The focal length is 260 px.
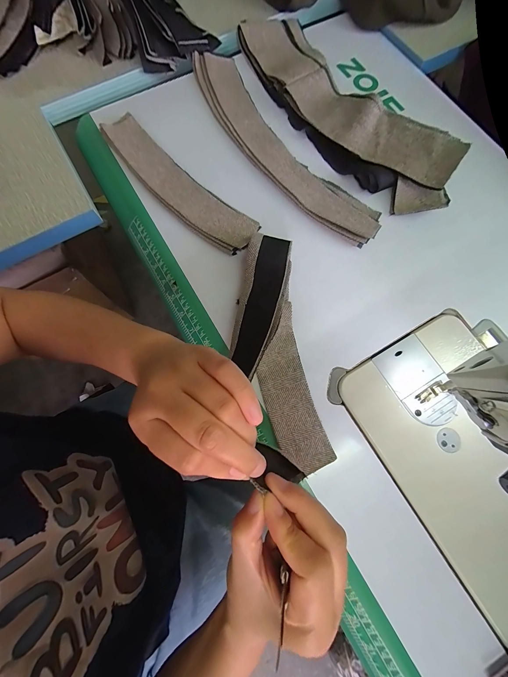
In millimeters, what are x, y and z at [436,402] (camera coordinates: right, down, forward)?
(201, 71, 284)

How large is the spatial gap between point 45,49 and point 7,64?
60mm

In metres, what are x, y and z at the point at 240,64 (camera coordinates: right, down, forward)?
(-0.021, -0.438, 0.412)

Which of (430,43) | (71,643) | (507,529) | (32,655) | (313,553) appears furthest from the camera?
(430,43)

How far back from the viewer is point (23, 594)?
18.5 cm

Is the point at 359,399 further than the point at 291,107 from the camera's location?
No

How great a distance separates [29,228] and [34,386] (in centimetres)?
94.9

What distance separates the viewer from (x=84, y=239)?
119.5cm

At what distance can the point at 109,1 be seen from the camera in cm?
36.0

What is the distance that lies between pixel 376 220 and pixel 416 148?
0.101 metres

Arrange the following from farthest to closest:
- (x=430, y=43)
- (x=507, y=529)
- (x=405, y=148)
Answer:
(x=430, y=43)
(x=405, y=148)
(x=507, y=529)

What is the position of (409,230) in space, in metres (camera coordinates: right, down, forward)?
(0.202, -0.140, 0.335)

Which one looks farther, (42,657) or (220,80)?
(220,80)

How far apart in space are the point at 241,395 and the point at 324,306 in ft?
0.659

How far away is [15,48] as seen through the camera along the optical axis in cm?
37.4

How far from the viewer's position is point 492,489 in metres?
0.258

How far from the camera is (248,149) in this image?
356 millimetres

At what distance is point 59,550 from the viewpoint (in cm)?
21.8

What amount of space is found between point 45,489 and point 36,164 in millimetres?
399

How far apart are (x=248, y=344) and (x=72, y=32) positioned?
1.855 ft

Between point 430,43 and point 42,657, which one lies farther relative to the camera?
point 430,43

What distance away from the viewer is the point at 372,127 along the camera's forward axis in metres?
0.345

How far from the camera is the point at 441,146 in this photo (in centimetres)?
32.4
